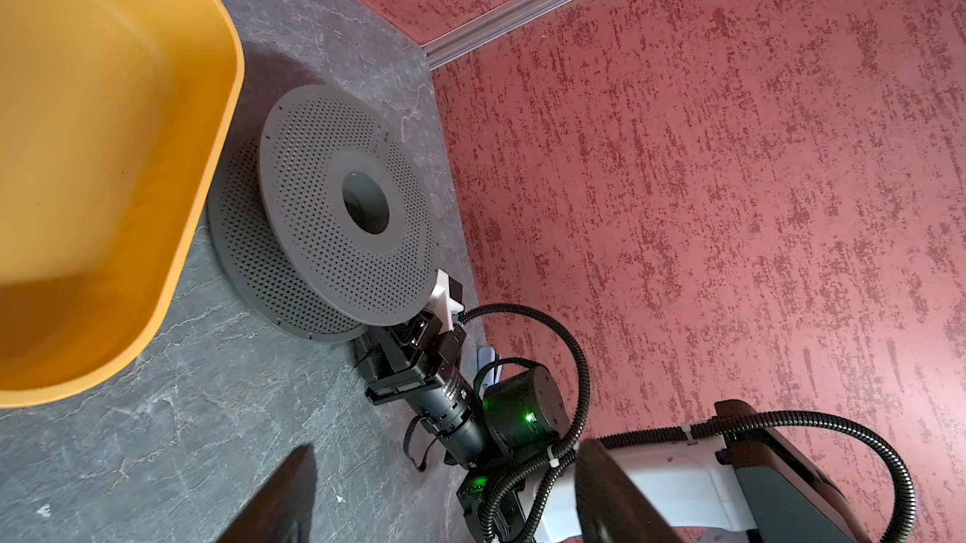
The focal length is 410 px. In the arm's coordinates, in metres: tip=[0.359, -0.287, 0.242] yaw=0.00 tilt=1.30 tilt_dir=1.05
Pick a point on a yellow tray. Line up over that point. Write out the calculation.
Yellow tray: pixel (59, 50)
Going straight down, the gripper lands at: (13, 480)
Error right in the picture: about -0.066 m (measured in the arm's xy plane; from this camera angle, the point appears right of the landing spot)
Error up in the picture: about 0.206 m
Picture right, in the arm's axes = (cos(yaw), sin(yaw)) = (cos(0.00), sin(0.00)) = (1.000, 0.000)
Picture up, in the arm's axes = (-sin(yaw), cos(yaw)) = (0.000, 1.000)
Move = error right * picture right + error up * picture up = -0.066 * (1.000, 0.000) + 0.206 * (0.000, 1.000) = (-0.066, 0.206) m
New position = tip + move = (0.359, -0.287) + (-0.066, 0.206) = (0.293, -0.081) m
Distance to move = sqrt((-0.066)^2 + 0.206^2) = 0.216 m
Lined up before moving (within 0.02 m)? 0.216 >= 0.02, so no
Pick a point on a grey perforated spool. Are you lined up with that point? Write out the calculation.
Grey perforated spool: pixel (328, 150)
Going straight down, the gripper lands at: (13, 480)
Error right in the picture: about 0.087 m
Error up in the picture: about 0.221 m
Picture right, in the arm's axes = (cos(yaw), sin(yaw)) = (cos(0.00), sin(0.00)) = (1.000, 0.000)
Picture up, in the arm's axes = (-sin(yaw), cos(yaw)) = (0.000, 1.000)
Move = error right * picture right + error up * picture up = 0.087 * (1.000, 0.000) + 0.221 * (0.000, 1.000) = (0.087, 0.221) m
New position = tip + move = (0.359, -0.287) + (0.087, 0.221) = (0.446, -0.066) m
Distance to move = sqrt(0.087^2 + 0.221^2) = 0.238 m
Lined up (within 0.02 m)? 0.238 >= 0.02, so no
